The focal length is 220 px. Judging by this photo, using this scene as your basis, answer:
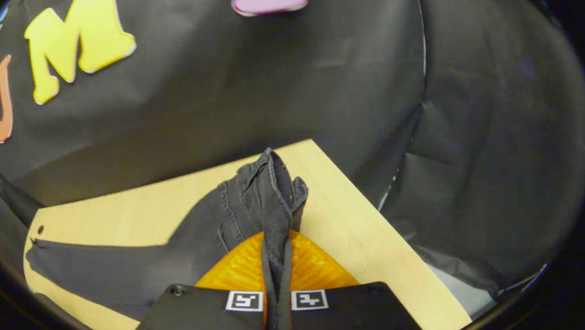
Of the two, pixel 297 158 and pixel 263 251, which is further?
pixel 297 158

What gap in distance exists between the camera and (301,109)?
49.9 cm

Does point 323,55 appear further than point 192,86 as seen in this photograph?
Yes

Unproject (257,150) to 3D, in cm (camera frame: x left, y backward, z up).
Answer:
(8.7, -53.4, 4.2)

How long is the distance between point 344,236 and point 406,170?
1.893ft

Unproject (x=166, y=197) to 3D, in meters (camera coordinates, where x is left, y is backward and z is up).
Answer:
(0.294, -0.435, -0.094)

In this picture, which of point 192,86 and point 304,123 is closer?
point 192,86

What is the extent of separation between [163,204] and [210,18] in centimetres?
46.5

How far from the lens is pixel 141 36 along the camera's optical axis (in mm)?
264

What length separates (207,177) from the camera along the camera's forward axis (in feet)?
1.585

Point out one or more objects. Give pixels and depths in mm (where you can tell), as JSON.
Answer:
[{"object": "jeans", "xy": [220, 222]}, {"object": "tabletop", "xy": [360, 232], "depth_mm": 310}]

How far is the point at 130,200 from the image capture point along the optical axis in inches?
16.98

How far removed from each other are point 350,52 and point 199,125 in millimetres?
410

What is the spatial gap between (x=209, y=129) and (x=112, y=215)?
0.371 meters

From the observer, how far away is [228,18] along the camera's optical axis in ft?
1.010

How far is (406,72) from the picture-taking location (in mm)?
500

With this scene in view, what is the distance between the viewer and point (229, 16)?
1.005ft

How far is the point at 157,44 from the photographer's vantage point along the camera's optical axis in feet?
0.947
